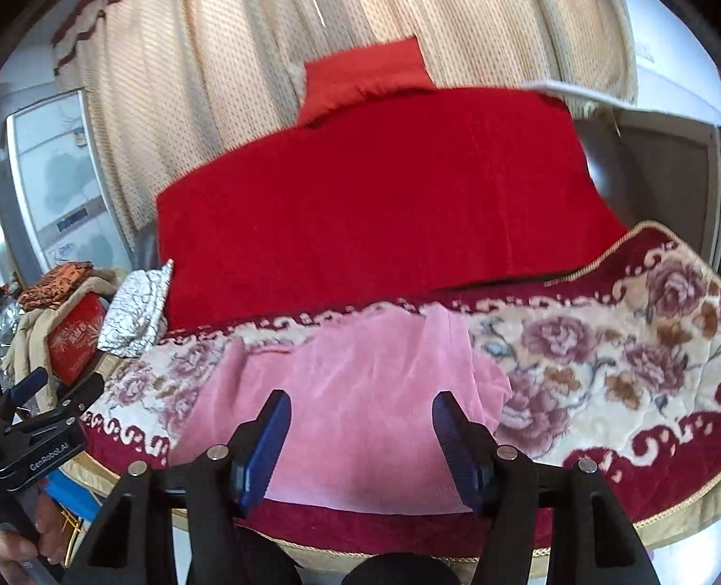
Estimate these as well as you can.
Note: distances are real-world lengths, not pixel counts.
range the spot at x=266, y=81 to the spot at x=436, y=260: 88.2 cm
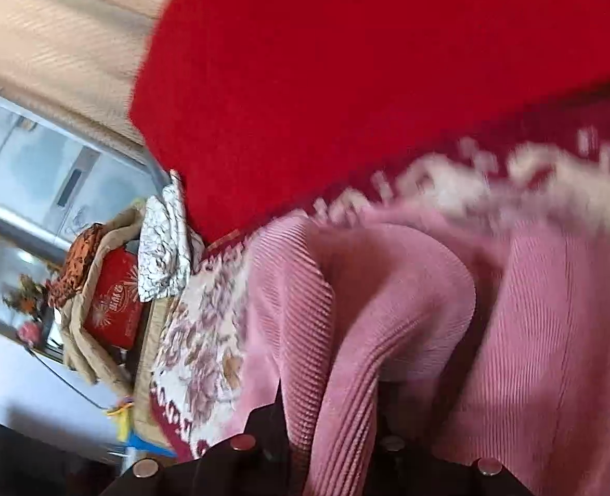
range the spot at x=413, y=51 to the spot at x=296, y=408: 33.2 cm
